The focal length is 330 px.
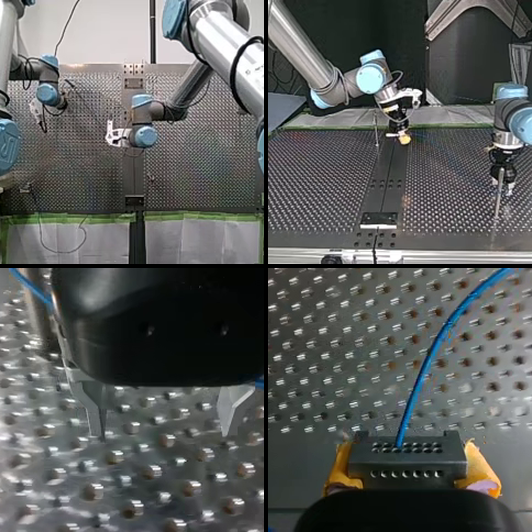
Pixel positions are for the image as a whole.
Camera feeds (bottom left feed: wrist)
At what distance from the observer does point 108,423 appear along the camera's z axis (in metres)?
0.178

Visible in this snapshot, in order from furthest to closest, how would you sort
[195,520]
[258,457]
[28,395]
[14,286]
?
[14,286]
[28,395]
[258,457]
[195,520]

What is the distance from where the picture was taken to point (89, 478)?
0.157 m

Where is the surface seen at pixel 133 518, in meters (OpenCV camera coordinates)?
(0.001, 0.051, 0.144)

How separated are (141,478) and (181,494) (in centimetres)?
2.0

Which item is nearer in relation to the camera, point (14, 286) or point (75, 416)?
point (75, 416)

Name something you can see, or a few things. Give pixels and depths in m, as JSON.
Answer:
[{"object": "dark post", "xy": [37, 314], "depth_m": 0.201}]

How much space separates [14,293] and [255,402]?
0.639 ft

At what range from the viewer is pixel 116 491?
5.98 inches

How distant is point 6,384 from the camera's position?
0.652 ft

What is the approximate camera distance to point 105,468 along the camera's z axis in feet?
0.524

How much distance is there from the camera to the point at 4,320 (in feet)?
0.787

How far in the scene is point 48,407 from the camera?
186 mm

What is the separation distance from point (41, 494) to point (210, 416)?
0.311 feet

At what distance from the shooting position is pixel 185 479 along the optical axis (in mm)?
156

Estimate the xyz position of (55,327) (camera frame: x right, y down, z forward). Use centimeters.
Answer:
(-5.1, -4.8, 22.7)

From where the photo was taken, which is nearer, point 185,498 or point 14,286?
point 185,498

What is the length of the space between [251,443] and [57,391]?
110 mm
